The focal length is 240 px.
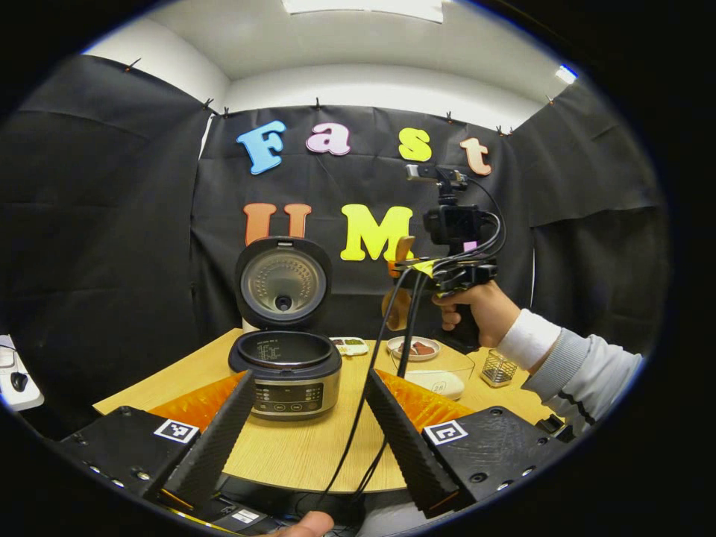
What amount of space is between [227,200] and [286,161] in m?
0.36

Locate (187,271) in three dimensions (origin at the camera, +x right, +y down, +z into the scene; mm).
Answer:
(-773, 14, 887)

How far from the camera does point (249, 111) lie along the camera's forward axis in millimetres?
953

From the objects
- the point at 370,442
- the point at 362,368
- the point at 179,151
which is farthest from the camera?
the point at 179,151

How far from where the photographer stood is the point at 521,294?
106.3 cm

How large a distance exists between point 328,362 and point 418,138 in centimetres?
126.3

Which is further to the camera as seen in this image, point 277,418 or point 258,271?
point 258,271

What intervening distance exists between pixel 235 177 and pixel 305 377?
1076 mm

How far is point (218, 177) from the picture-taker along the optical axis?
3.099 ft

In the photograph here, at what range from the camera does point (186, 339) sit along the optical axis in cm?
85.4

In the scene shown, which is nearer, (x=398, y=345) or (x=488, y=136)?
(x=398, y=345)

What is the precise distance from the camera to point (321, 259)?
51.1 cm

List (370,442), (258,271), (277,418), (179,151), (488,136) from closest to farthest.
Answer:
(370,442) < (277,418) < (258,271) < (179,151) < (488,136)

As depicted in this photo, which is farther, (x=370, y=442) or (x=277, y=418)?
(x=277, y=418)

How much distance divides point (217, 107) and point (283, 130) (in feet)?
1.68

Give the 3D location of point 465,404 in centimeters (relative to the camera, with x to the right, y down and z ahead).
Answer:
(27.1, 35.8, 43.7)

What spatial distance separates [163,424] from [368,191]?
115.6 cm

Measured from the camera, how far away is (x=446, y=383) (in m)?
0.45

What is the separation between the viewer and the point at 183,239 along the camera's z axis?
33.67 inches

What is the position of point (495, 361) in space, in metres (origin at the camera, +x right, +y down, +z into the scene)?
(0.385, 0.277, 0.523)

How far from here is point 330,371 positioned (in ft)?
1.20

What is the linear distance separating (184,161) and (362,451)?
52.71 inches

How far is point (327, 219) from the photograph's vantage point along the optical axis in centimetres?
106.7
